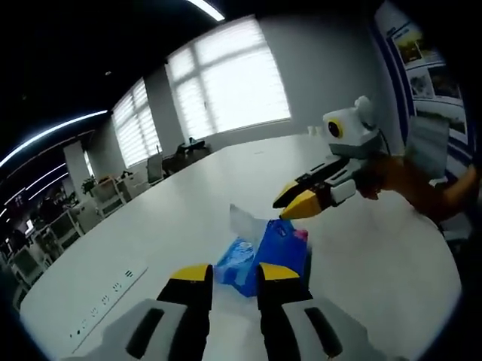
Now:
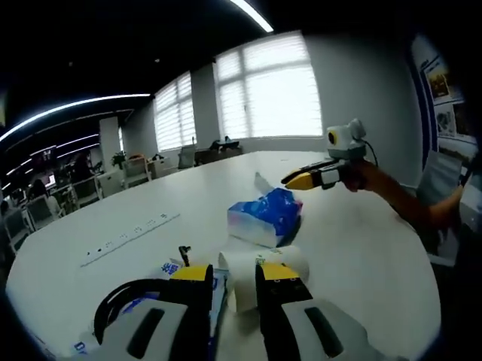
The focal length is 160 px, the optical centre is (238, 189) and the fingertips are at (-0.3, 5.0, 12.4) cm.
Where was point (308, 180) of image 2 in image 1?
[313, 203]
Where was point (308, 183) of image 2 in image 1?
[314, 208]
